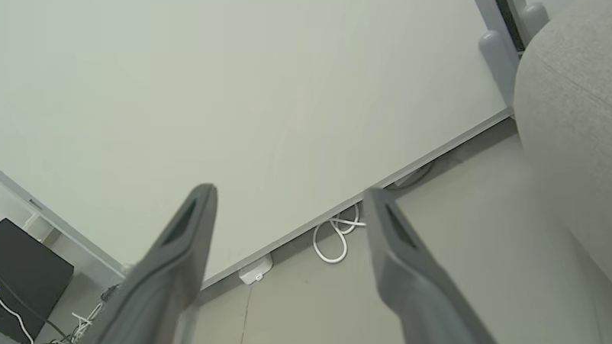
Q: Is pixel (478,7) nearer to the point the photo was taken from than pixel (235,146)? (yes/no)
A: yes
Q: Is pixel (424,272) nearer to the point the photo was taken from than pixel (207,198)? (yes/no)
A: yes
Q: Is pixel (586,123) nearer to the point the photo was taken from than pixel (444,236)? (yes/no)
A: yes
Q: Depth to pixel (208,40), please. (in inches) A rough figure will do. Just the number.
A: 26
Q: Using depth, how far is pixel (208,40) from pixel (235,146), in inches? A rough figure will do. Just the number.
A: 8
Q: How far apart are pixel (207,198) and pixel (478,7) in real space, point to point, in inches? A rough figure will do. Just the number.
A: 28
